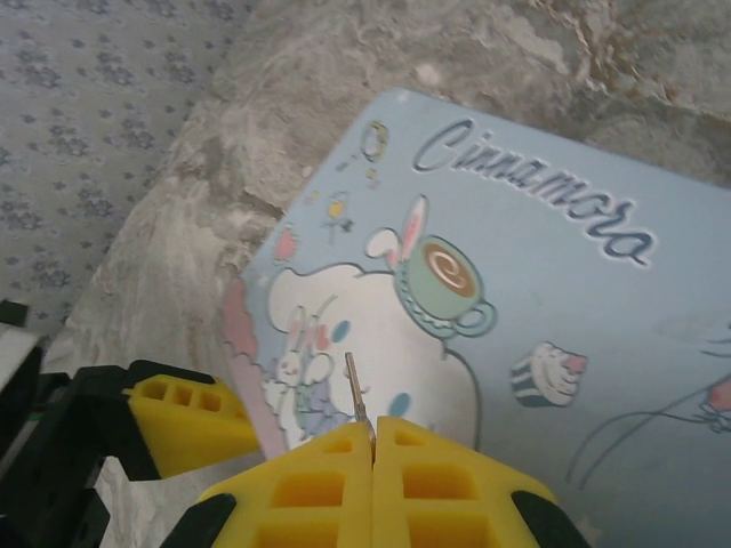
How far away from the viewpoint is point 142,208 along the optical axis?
56.6 centimetres

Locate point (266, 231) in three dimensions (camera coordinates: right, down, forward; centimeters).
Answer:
(-7.8, -3.3, 34.5)

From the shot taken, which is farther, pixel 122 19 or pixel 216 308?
pixel 122 19

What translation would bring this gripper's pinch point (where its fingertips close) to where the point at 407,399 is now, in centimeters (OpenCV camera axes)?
(0.9, -0.3, 2.2)

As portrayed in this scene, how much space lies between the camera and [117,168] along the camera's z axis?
24.28 inches

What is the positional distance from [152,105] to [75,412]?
566 millimetres

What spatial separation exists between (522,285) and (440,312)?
0.90 inches

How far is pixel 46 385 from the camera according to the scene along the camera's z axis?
0.182m

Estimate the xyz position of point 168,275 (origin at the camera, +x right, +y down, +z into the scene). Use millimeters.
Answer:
(-192, 2, 428)

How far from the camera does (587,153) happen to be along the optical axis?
0.110 m

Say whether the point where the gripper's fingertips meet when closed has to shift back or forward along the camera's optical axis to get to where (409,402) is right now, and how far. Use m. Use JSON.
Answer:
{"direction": "forward", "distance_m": 0.021}

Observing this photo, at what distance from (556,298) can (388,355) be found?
1.87 inches

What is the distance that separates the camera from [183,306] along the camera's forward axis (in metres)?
0.382

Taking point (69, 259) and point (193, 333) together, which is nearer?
point (193, 333)

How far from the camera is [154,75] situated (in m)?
0.617

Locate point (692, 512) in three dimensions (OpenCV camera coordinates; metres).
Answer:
(0.052, 0.038, 0.071)

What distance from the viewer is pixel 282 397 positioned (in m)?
0.146

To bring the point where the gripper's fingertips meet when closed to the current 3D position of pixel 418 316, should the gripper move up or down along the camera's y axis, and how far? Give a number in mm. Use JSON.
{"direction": "up", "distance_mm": 24}

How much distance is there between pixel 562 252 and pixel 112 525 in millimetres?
359

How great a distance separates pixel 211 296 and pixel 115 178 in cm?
37.8

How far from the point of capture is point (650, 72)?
0.631 ft

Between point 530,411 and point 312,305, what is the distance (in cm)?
8.3

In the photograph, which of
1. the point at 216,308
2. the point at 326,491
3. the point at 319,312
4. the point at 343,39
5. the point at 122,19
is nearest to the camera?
the point at 326,491

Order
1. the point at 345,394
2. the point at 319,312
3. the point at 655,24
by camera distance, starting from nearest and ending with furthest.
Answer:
the point at 345,394 → the point at 319,312 → the point at 655,24

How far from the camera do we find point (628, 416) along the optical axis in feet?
0.270

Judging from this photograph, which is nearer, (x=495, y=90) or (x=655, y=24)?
(x=655, y=24)

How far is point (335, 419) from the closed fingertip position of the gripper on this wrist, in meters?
0.037
